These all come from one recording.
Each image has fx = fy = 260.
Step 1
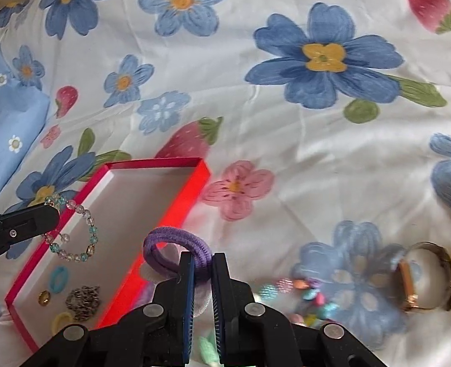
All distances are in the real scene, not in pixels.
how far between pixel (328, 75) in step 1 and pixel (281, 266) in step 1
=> 322 mm
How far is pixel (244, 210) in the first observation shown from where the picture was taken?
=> 263 mm
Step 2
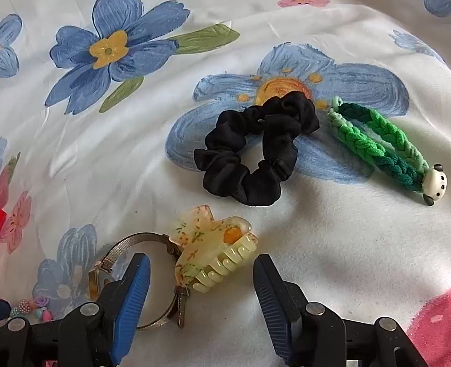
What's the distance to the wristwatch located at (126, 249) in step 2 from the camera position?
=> 151 mm
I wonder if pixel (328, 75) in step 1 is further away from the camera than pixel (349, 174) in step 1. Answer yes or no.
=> yes
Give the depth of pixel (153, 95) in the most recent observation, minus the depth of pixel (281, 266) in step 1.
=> 38 mm
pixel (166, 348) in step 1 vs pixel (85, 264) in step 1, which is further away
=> pixel (85, 264) in step 1
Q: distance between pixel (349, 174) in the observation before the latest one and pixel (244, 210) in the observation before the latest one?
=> 115 mm
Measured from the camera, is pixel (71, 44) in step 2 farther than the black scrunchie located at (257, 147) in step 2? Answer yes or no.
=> yes
